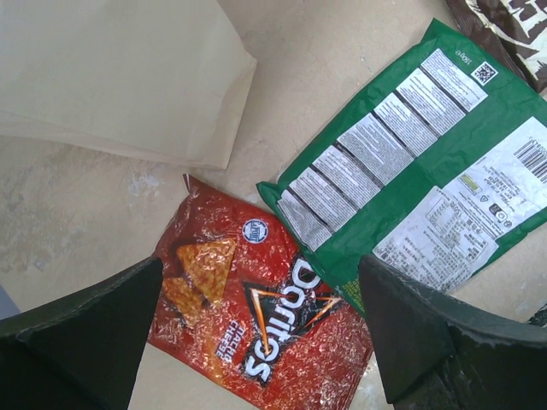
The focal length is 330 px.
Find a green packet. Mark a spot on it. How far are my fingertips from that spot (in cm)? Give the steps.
Where the fingertips would meet: at (259, 263), depth ≈ 14.8 cm
Green packet: at (424, 177), depth ≈ 30.2 cm
Ahead = object depth − fingertip depth = 30.2 − 14.8 = 15.4 cm
Right of the fingertips ≈ 14.2 cm
Down from the fingertips ≈ -5.3 cm
Straight-line distance = √(ahead² + right² + down²) = √(15.4² + 14.2² + (-5.3)²) = 21.6 cm
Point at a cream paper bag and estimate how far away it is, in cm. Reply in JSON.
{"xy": [139, 79], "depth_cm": 18.8}
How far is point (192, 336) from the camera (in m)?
0.32
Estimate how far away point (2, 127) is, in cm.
14.3
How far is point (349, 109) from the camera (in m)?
0.31
